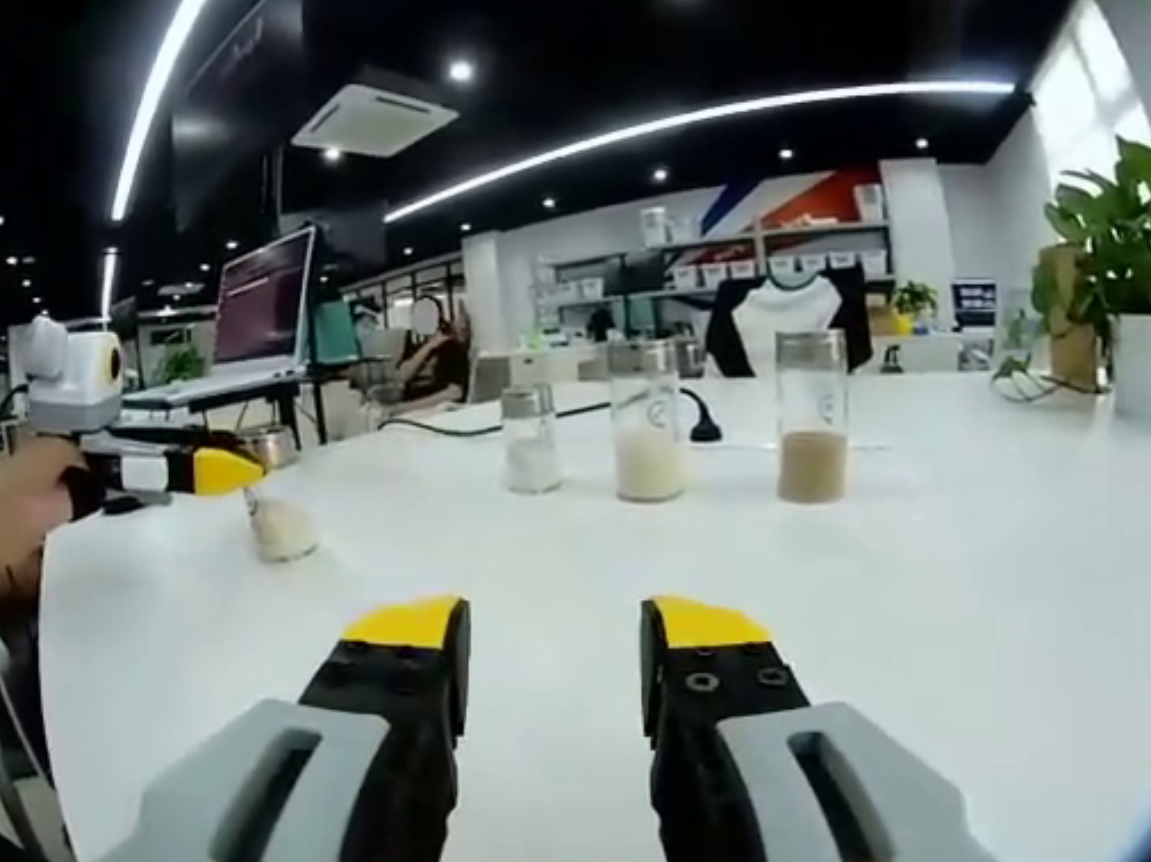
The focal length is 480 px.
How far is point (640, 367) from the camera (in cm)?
34.5
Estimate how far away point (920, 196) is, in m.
3.49
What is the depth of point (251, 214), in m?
4.18
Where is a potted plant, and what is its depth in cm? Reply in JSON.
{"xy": [915, 301], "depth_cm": 231.3}
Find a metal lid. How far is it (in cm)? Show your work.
Position in the image: (628, 358)
Edges: (608, 357), (674, 357)
Size in pixels = 674 - 608 = 66 px
True size ≈ 4.9 cm
Depth = focal length * true size / size in pixels = 480 * 4.9 / 66 = 35.6 cm
